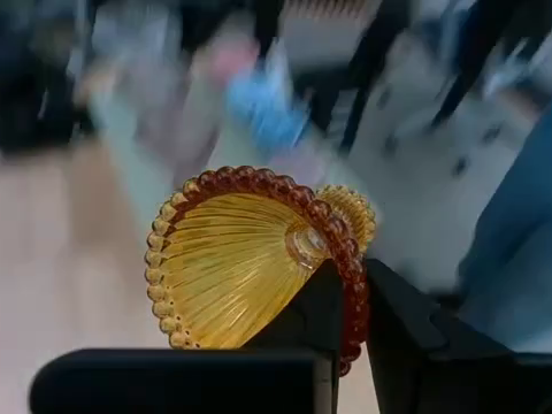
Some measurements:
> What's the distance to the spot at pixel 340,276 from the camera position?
Approx. 9.1 cm.
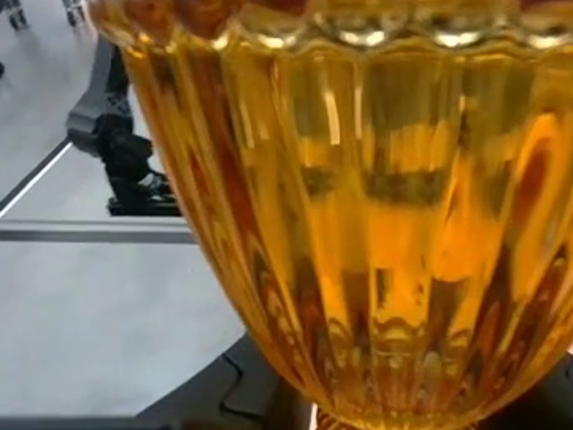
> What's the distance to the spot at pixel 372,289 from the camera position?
Approx. 6.0 cm.
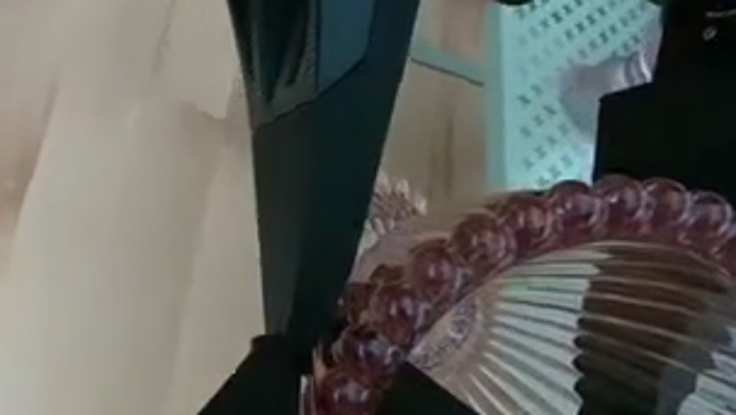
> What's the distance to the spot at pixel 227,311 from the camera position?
Approx. 40.3 cm.
